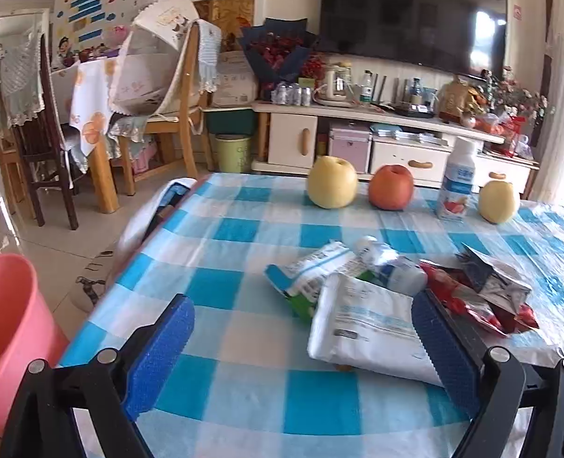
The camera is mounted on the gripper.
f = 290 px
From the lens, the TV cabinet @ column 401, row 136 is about 139.8 cm away.
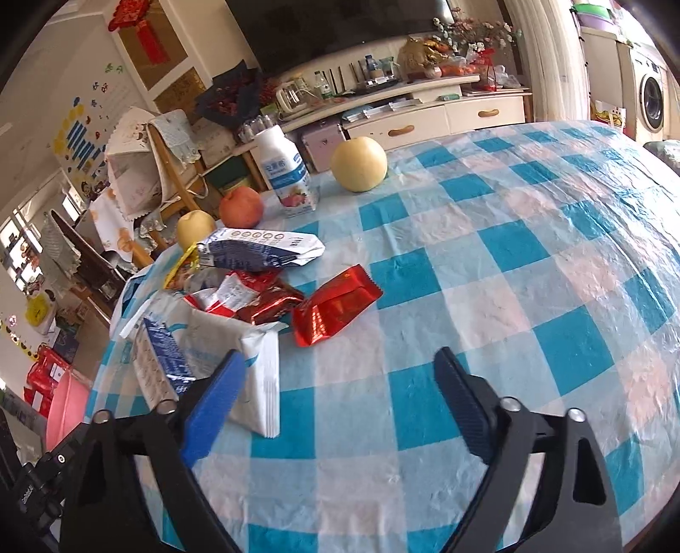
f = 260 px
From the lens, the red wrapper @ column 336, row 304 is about 20.7 cm away.
